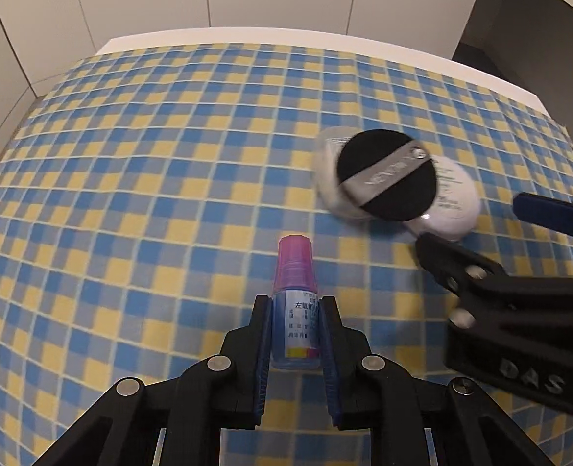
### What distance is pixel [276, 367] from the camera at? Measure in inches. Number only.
4.6

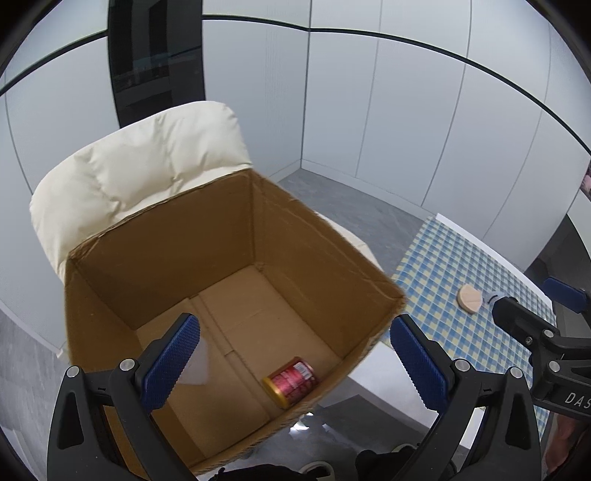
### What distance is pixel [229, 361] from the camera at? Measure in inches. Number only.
12.5

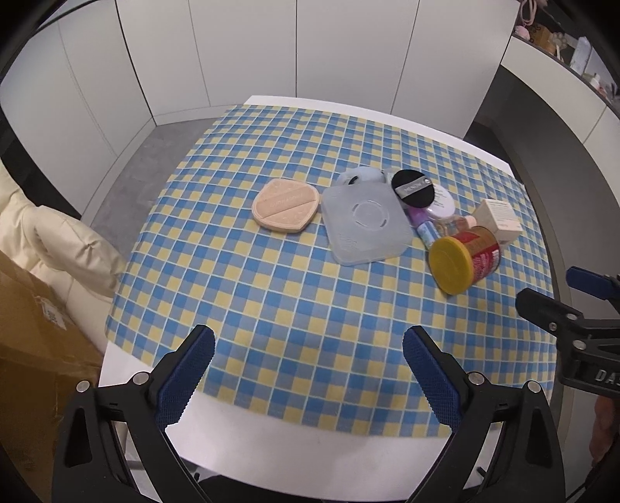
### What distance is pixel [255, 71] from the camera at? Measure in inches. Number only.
32.3

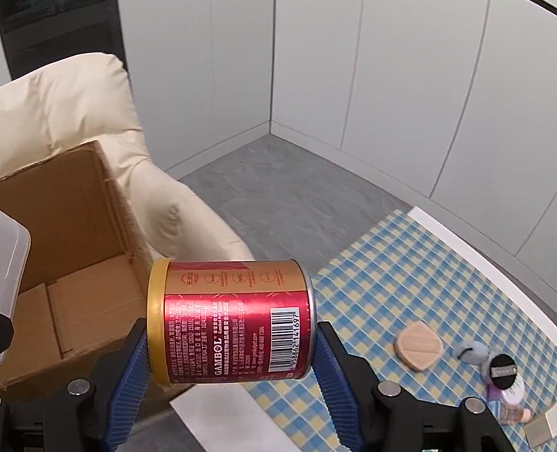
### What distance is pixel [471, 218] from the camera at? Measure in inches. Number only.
44.8

